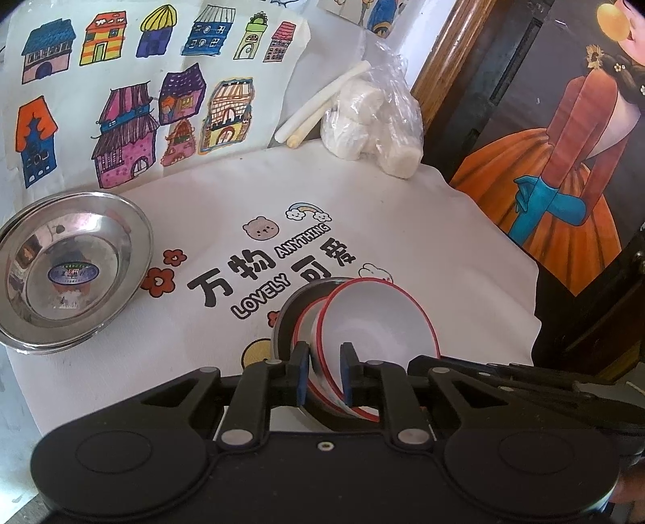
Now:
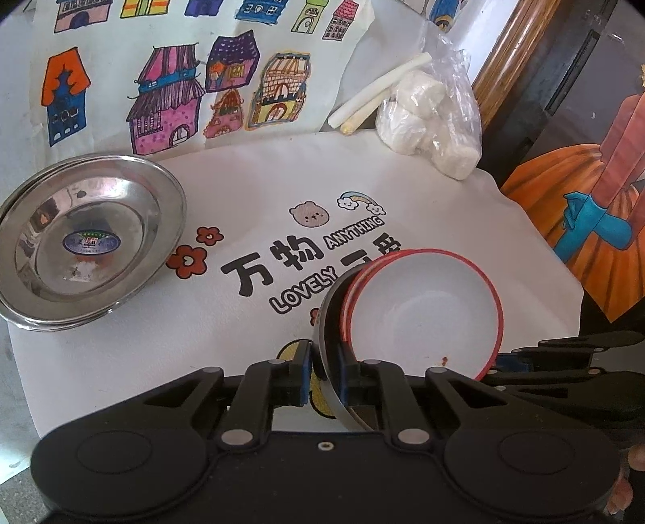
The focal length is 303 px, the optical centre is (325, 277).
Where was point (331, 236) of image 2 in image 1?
[282, 246]
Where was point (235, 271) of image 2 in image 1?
[199, 286]
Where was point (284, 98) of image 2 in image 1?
[232, 121]
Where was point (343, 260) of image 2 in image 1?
[293, 267]
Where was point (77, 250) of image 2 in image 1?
[61, 281]
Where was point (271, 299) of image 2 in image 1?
[232, 307]
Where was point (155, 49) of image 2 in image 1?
[112, 91]
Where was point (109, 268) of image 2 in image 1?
[92, 294]
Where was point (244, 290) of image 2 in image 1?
[209, 302]
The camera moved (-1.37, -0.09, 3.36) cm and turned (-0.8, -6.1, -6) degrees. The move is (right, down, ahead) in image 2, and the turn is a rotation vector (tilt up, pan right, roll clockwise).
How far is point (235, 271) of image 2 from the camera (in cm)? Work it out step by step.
In image 1: (199, 286)
Lens distortion: too large to triangulate
Depth by eye: about 21.5 cm
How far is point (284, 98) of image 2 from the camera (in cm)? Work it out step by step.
In image 1: (232, 121)
Lens distortion: too large to triangulate
Depth by eye: about 31.8 cm
